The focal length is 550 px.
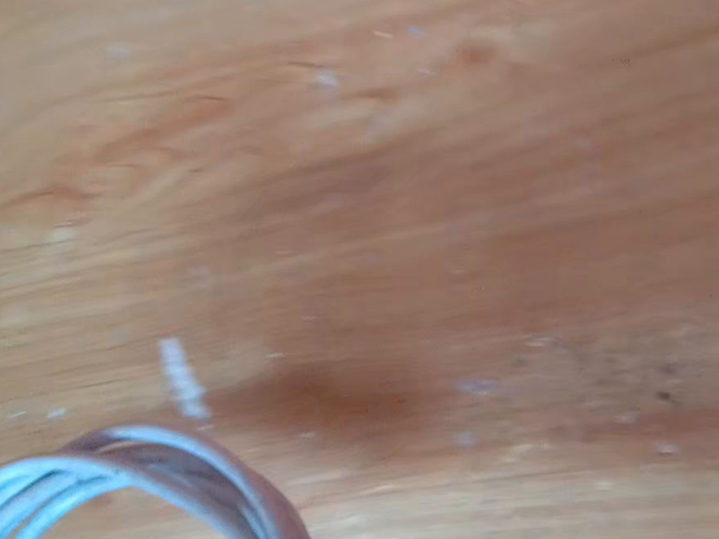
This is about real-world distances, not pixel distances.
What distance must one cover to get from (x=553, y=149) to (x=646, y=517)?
99 mm

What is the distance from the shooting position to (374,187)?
0.18m

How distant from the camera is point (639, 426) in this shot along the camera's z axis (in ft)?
0.52

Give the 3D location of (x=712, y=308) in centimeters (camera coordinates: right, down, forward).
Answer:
(9.4, 1.1, 15.9)

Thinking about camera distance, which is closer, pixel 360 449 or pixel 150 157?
pixel 360 449

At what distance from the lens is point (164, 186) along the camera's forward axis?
187 mm

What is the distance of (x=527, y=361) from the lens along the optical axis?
16.3 cm

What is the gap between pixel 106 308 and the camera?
0.605 feet

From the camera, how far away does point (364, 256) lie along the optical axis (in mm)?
174

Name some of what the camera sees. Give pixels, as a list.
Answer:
- coiled white cable [142, 444]

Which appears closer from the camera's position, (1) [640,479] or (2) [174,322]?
(1) [640,479]

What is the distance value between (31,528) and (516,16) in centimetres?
17.9

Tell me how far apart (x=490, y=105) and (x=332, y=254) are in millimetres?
63

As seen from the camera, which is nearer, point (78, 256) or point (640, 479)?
point (640, 479)

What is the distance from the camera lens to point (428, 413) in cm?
16.4

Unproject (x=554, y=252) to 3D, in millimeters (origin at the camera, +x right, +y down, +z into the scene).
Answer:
(55, -4, 166)

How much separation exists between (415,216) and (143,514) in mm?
128

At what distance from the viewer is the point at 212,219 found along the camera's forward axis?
18.3cm
